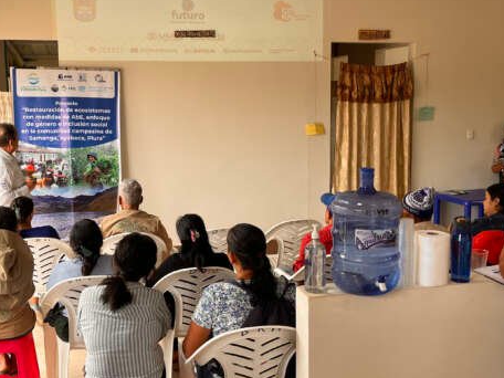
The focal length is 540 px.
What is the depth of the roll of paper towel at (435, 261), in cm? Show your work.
Edges: (432, 229), (432, 287)
Actual size ≈ 19.6 cm
Apparent size = 287 - 229 = 58 px
Distance = focal length × actual size / apparent size = 540 × 19.6 / 58 = 182.5 cm
